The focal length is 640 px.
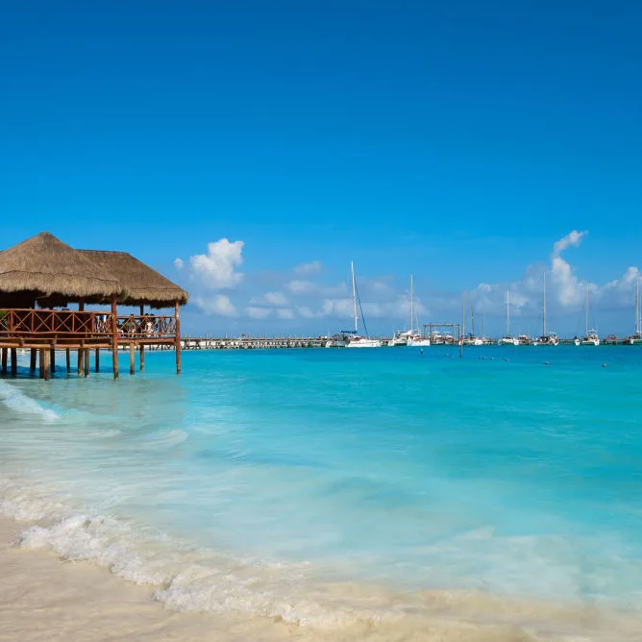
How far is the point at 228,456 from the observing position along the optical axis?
28.4ft

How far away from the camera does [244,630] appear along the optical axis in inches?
125

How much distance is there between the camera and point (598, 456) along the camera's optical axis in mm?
9694

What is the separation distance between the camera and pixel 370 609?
354 cm

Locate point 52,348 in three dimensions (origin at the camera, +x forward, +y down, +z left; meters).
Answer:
(20.64, 0.91, 8.75)

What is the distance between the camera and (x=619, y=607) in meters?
3.85

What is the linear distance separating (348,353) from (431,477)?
69.7 metres

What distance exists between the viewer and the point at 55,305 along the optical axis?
26.0 metres

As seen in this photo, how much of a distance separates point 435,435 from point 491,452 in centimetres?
165

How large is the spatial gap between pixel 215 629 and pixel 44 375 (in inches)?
806

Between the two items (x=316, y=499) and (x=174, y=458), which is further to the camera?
(x=174, y=458)

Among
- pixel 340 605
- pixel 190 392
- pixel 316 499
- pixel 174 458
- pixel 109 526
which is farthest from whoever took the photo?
pixel 190 392

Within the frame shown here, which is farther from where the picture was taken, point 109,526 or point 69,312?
point 69,312

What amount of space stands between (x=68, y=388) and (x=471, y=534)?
1635 centimetres

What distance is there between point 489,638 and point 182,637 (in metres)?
1.57

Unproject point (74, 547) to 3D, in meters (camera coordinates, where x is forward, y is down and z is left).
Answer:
(4.31, 1.55, 1.69)

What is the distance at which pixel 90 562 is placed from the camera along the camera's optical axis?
160 inches

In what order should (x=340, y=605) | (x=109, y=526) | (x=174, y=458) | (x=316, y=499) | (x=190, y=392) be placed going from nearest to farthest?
(x=340, y=605)
(x=109, y=526)
(x=316, y=499)
(x=174, y=458)
(x=190, y=392)

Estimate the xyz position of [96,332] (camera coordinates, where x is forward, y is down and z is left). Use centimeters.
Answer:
(2250, 41, 796)

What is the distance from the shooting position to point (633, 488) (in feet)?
24.5

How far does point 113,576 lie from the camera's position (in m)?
3.85

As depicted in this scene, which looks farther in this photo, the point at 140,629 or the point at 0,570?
the point at 0,570

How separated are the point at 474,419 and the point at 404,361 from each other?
3552cm
